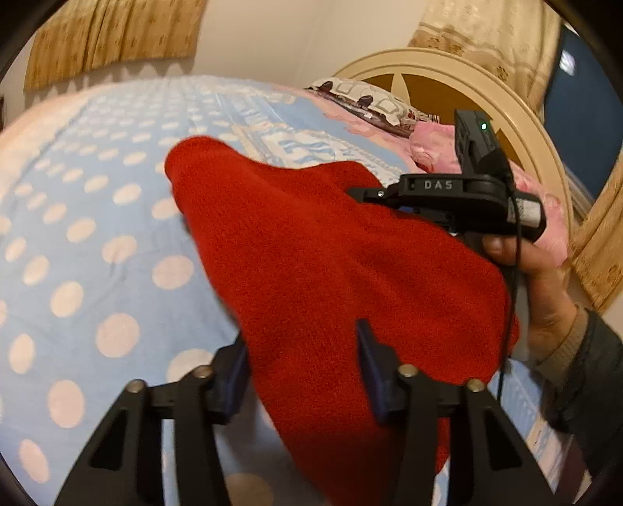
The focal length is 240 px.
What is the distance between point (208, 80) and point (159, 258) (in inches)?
38.66

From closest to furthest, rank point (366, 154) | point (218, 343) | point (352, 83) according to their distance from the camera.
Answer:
point (218, 343) < point (366, 154) < point (352, 83)

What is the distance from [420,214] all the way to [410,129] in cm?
87.7

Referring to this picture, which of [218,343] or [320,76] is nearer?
[218,343]

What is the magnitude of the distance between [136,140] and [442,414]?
16.06 inches

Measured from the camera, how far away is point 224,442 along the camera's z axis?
0.294 ft

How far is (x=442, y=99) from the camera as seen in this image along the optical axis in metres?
0.768

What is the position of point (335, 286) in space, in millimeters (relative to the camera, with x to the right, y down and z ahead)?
(15, 10, 113)

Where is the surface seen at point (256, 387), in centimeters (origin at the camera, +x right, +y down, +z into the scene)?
(-2.2, 5.6, 9.7)

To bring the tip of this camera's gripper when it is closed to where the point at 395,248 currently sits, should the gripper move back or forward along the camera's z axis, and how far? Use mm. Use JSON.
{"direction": "forward", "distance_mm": 22}

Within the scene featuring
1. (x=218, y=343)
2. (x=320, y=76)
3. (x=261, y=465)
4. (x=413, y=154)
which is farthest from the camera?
(x=320, y=76)

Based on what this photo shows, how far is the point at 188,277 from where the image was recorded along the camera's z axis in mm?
147

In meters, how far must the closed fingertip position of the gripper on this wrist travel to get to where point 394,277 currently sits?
0.067

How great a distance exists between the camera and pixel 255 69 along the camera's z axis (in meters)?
1.454

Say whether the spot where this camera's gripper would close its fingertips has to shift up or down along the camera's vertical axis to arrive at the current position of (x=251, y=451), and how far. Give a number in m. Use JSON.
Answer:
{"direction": "down", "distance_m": 0.060}

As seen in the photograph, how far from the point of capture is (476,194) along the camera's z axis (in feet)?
0.382

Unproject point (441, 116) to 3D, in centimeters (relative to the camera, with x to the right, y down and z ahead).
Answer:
(63.3, -68.9, 80.6)

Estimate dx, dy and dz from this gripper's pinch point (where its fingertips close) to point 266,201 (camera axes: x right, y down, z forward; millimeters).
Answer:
(-22, -72, 5)

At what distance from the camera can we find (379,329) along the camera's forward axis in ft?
0.425

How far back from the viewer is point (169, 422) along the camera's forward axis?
0.086 metres

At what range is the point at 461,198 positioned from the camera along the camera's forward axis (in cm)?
12.5

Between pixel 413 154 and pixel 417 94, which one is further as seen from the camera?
pixel 417 94

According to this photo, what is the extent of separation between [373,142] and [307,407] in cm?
62.3

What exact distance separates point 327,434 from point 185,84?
3.165 feet

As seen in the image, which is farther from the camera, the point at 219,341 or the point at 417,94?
the point at 417,94

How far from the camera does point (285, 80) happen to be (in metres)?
1.639

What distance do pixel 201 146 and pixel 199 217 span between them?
89mm
